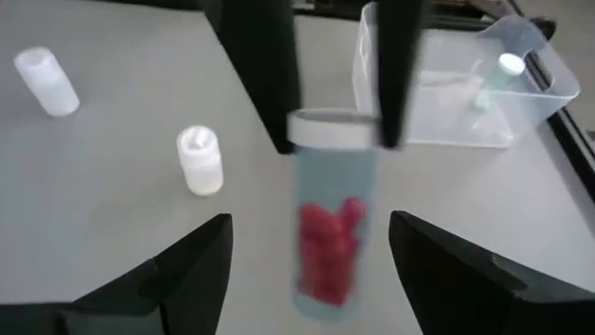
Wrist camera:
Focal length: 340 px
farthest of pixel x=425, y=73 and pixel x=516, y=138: pixel x=425, y=73
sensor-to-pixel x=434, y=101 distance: 31.8 cm
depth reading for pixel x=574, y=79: 31.9 cm
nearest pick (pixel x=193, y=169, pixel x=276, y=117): pixel x=276, y=117
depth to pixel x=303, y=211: 10.1 cm
